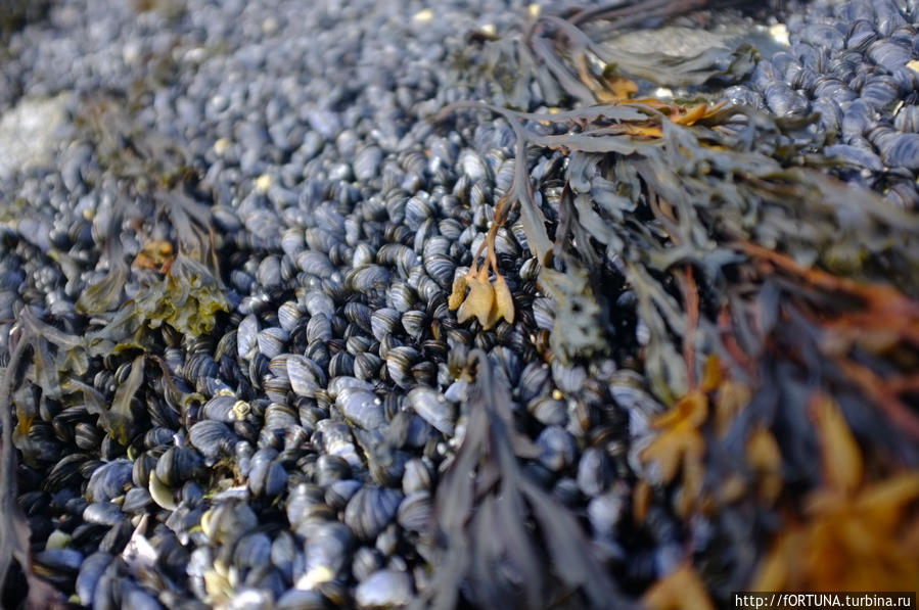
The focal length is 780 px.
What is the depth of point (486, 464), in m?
0.284
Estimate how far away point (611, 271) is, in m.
0.331
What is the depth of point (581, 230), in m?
0.333
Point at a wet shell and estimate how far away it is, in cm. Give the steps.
Pixel: (371, 511)
Endpoints: (351, 529), (394, 489)
Span in the image = √((394 − 351)² + (529 − 489)²) = 59 px
Actual span ≈ 2.2 cm
Distance from the camera = focal length × actual span ÷ span in the image = 780 × 2.2 ÷ 59 = 29.1 cm
